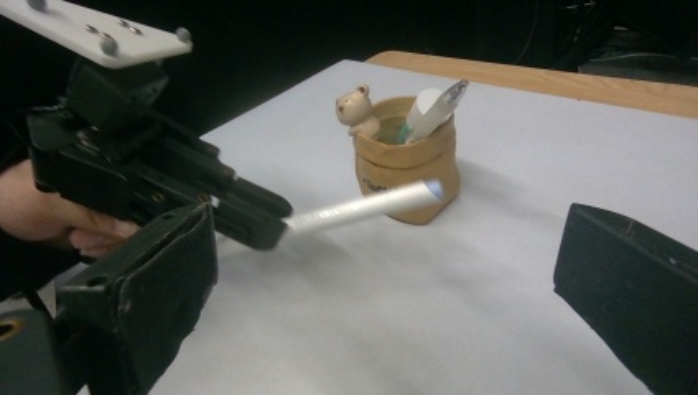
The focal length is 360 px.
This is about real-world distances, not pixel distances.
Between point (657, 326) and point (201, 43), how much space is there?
98.0 cm

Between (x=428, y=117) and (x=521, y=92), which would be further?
(x=521, y=92)

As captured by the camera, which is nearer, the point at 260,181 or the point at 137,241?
the point at 137,241

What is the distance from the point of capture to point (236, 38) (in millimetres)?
921

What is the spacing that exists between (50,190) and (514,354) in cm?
25.7

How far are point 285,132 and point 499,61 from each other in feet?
4.207

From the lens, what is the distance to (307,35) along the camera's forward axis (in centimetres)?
108.8

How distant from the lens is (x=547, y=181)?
0.286 m

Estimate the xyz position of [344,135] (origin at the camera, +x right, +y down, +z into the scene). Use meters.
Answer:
(-0.004, -0.073, 0.427)

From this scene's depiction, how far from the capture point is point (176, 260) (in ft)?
0.235

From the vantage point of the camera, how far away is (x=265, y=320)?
252mm

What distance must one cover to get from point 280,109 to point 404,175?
0.340 m

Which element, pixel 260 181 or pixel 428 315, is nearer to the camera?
pixel 428 315

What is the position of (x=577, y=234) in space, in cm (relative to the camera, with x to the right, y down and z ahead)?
(5.1, 0.8, 8.0)

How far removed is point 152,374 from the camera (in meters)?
0.064

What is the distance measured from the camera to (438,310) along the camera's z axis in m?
0.224

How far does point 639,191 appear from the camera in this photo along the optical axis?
255 mm

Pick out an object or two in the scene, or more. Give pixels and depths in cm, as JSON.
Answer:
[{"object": "holder", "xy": [404, 170], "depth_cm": 25.1}, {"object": "pen", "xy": [362, 208], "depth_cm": 19.7}]
